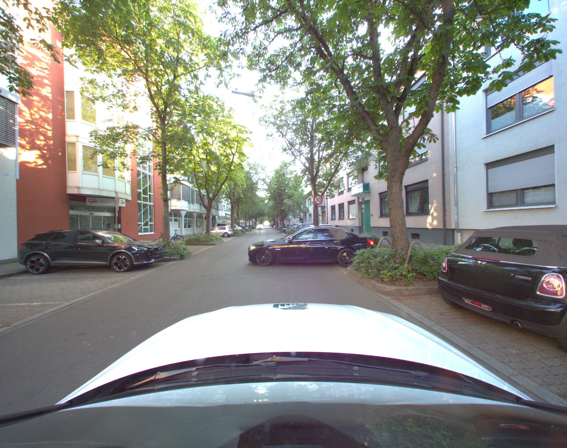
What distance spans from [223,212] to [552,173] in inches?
2048

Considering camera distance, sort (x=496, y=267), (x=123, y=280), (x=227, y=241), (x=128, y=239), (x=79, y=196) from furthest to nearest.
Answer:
(x=227, y=241) → (x=79, y=196) → (x=128, y=239) → (x=123, y=280) → (x=496, y=267)

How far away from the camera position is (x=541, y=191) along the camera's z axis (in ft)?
23.4

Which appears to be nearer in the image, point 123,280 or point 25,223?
point 123,280

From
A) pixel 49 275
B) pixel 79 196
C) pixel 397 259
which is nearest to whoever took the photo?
pixel 397 259

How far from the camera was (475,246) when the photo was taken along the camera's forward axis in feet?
11.0

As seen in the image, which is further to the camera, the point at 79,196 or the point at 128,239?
the point at 79,196

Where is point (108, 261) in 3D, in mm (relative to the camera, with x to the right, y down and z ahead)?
(-6382, 1357, 7547)

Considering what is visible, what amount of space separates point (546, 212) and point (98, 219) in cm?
2435

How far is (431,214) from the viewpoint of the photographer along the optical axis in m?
11.6

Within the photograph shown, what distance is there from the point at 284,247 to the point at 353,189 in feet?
48.8

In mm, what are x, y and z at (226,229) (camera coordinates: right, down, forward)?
(-8167, 850, 28569)

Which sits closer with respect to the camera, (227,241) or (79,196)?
(79,196)

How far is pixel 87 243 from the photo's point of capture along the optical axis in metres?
7.42

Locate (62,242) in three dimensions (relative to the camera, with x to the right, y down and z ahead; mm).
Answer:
(-7917, 695, 7460)

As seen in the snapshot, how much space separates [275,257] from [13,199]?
37.7 ft

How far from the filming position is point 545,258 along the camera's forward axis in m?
2.53

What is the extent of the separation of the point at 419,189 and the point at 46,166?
20570mm

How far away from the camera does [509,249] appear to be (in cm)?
288

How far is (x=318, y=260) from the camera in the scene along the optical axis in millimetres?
7615

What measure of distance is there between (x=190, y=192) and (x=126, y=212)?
10.3 m

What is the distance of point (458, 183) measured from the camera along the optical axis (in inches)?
391

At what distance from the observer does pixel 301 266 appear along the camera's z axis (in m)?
7.66
